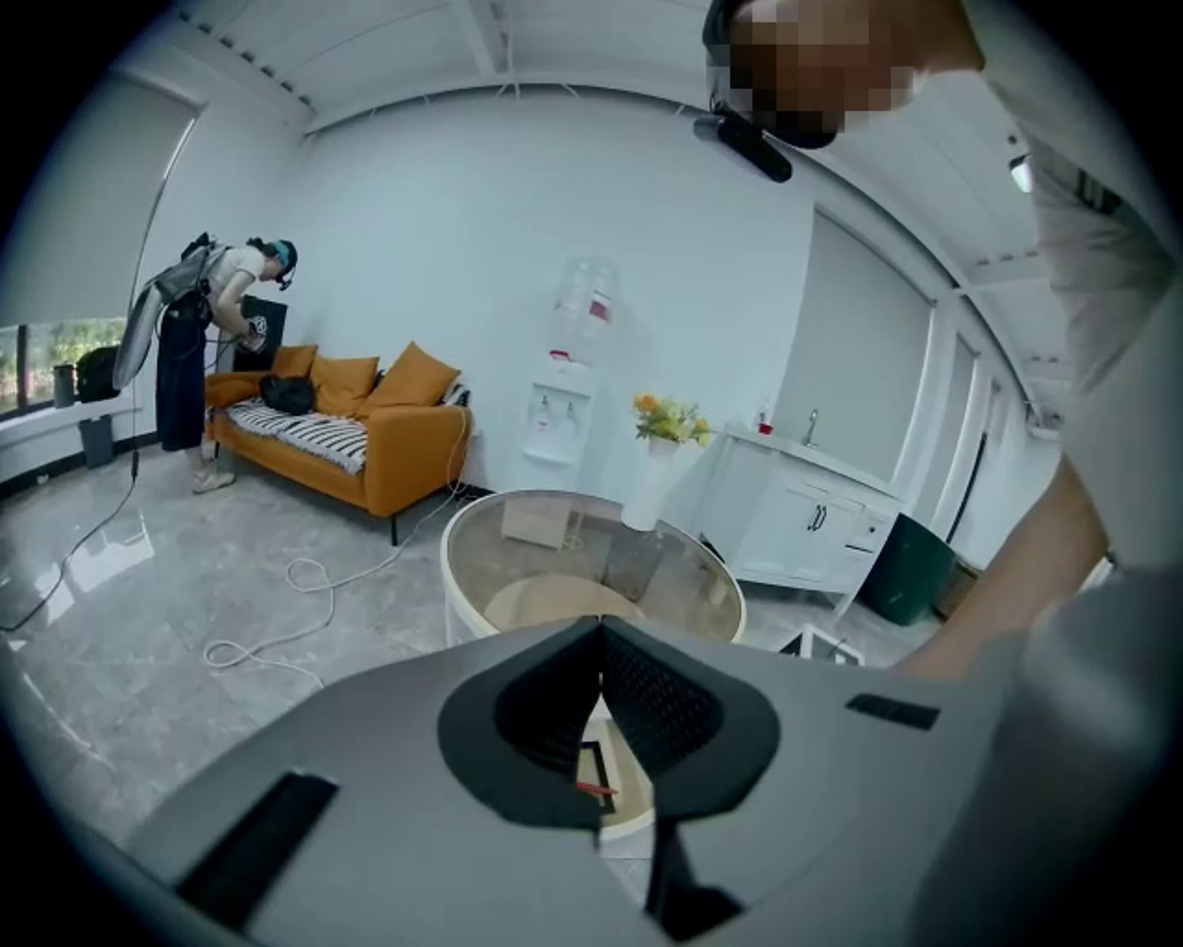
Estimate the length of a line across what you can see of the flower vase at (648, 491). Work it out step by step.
True size ≈ 22.8 cm
Edge pixels: (634, 529), (667, 441)
Size in pixels = √((667 - 634)² + (529 - 441)²) = 94 px
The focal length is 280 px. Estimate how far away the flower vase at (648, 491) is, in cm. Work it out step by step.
Distance = focal length × true size / size in pixels = 280 × 22.8 / 94 = 67.9 cm
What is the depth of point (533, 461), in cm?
114.9
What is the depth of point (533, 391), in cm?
108.3
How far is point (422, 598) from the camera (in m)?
0.788
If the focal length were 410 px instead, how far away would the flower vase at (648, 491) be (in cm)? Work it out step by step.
Distance = focal length × true size / size in pixels = 410 × 22.8 / 94 = 99.4 cm
